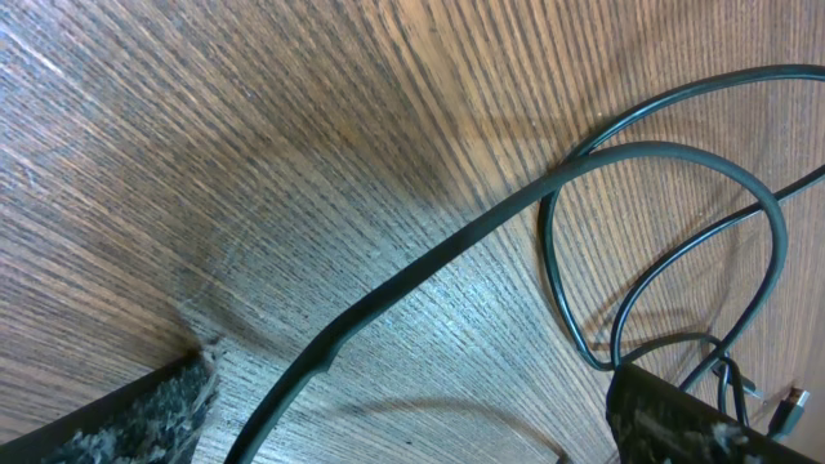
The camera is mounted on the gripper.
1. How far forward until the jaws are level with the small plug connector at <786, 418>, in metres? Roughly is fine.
0.15
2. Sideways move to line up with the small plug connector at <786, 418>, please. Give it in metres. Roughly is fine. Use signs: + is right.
+0.29
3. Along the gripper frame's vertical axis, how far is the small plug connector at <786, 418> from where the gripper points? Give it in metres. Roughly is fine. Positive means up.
-0.20
